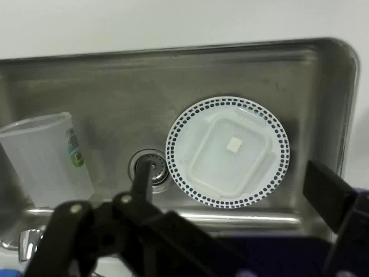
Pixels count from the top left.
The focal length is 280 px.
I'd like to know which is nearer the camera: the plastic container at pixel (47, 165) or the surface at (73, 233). The surface at (73, 233)
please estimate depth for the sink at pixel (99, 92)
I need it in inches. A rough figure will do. 24 inches
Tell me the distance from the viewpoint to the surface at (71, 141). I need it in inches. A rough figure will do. 24 inches
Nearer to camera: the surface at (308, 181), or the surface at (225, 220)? The surface at (308, 181)
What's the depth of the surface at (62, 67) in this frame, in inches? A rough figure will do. 23 inches
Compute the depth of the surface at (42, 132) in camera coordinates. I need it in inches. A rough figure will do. 22 inches
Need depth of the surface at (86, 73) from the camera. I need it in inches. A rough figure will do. 24 inches
